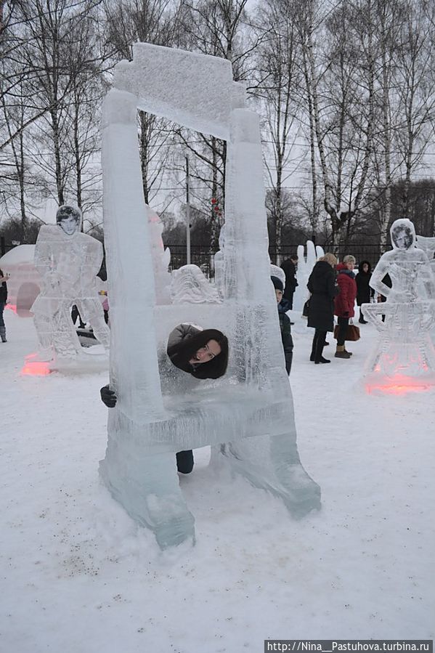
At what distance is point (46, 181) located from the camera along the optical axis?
13773 mm

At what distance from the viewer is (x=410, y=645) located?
202 centimetres

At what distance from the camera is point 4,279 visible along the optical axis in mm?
9625

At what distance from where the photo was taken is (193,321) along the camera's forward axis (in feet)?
10.5

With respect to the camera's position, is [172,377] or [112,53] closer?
[172,377]

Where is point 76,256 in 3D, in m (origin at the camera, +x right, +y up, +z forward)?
(-1.86, 0.93, 6.71)

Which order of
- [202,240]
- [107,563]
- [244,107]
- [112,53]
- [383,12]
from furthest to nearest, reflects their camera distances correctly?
[202,240]
[383,12]
[112,53]
[244,107]
[107,563]

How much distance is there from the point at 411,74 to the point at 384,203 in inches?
160

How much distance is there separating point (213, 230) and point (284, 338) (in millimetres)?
11033

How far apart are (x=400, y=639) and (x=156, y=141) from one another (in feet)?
48.8

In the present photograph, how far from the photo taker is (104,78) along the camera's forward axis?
1261 cm

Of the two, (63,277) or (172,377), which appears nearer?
(172,377)

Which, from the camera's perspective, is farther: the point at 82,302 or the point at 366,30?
the point at 366,30

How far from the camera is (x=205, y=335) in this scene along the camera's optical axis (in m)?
3.07

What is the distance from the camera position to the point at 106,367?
22.7ft

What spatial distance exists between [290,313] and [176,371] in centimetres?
913

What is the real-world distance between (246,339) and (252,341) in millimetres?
45

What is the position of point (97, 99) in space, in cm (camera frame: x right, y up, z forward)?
(-329, 623, 1398)

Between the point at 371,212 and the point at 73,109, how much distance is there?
10.4 metres

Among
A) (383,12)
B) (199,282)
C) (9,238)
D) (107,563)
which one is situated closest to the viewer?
(107,563)

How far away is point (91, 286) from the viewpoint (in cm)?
695

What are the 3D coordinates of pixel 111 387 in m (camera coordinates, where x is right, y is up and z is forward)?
(-0.65, -0.38, 3.14)

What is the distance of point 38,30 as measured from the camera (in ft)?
40.5
